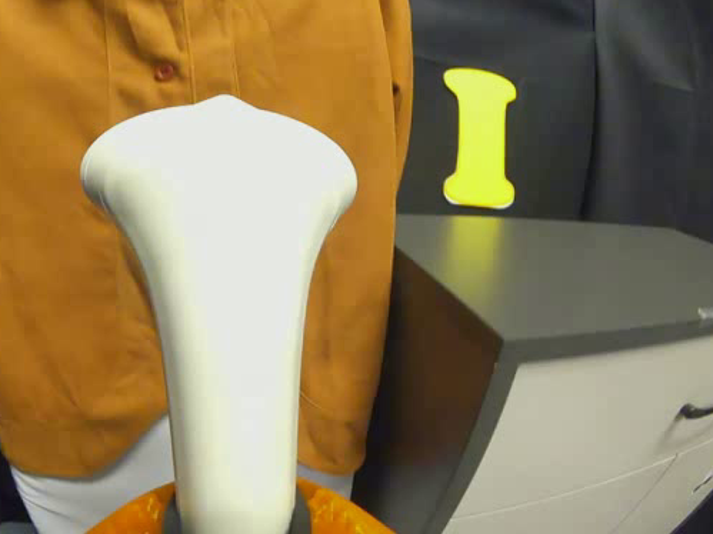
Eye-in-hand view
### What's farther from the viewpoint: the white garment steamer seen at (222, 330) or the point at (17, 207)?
The point at (17, 207)

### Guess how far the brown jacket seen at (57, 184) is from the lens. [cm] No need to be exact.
28 cm

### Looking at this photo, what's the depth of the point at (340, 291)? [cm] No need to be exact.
36 cm

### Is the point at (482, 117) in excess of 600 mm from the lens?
Yes

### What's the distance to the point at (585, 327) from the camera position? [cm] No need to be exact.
24 cm

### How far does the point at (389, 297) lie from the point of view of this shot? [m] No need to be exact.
0.37 m

